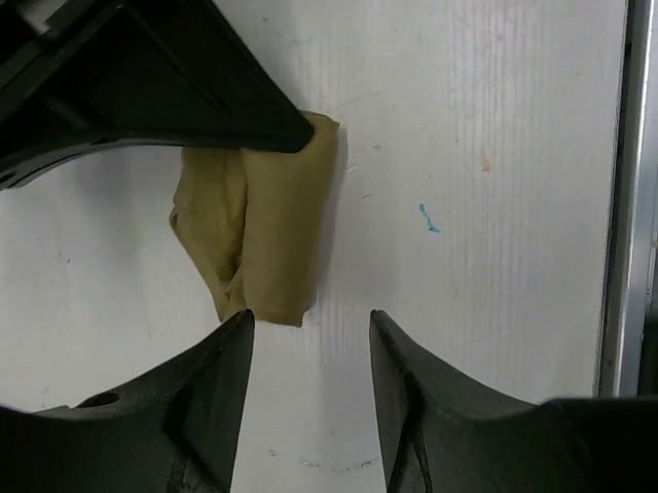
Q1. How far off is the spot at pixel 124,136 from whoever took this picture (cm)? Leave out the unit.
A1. 14.7

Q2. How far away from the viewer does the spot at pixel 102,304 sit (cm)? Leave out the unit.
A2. 23.5

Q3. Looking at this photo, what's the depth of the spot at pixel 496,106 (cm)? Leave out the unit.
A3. 18.3

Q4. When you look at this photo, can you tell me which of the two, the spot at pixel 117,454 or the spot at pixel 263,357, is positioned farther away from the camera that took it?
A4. spot at pixel 263,357

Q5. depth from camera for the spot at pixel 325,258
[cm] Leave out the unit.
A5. 20.8

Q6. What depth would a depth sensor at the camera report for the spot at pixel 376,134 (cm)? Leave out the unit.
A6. 19.4

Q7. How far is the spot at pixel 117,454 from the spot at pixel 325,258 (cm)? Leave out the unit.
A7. 16.1

